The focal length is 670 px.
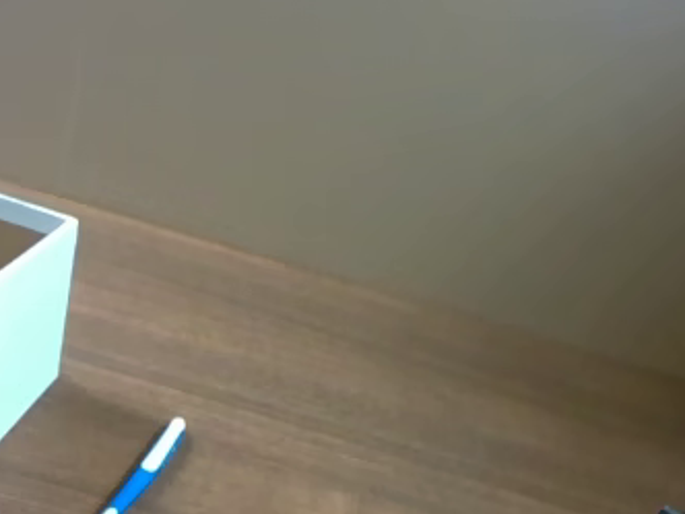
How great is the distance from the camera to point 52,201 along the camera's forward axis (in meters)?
0.596

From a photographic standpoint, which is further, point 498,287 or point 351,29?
point 498,287

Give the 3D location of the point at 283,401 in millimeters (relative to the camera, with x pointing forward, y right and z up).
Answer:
(432, -38, -94)

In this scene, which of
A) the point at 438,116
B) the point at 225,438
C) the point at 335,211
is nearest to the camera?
the point at 225,438

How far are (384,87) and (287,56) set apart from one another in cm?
8.4

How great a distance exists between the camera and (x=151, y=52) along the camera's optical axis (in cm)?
56.0

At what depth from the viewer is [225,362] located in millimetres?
454

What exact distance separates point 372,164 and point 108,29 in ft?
0.798

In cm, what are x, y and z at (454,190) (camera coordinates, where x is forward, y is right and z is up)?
(60.1, 10.0, 5.8)

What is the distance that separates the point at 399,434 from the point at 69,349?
0.715 ft

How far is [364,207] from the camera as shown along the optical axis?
0.609m

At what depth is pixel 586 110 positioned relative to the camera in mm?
569

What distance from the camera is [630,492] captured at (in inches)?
18.10

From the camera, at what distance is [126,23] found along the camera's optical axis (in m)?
0.550

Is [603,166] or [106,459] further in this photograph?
[603,166]

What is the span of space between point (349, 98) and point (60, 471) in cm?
37.2

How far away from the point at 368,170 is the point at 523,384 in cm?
22.7

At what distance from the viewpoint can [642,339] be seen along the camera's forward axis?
2.154 ft

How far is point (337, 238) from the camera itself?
2.041 feet

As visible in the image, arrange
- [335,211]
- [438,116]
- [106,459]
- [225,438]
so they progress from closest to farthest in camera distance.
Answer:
[106,459] → [225,438] → [438,116] → [335,211]

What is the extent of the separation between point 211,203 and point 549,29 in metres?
0.321

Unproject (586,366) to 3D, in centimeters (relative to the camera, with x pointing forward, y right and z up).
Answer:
(62.8, 23.2, -10.4)

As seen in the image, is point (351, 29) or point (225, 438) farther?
point (351, 29)
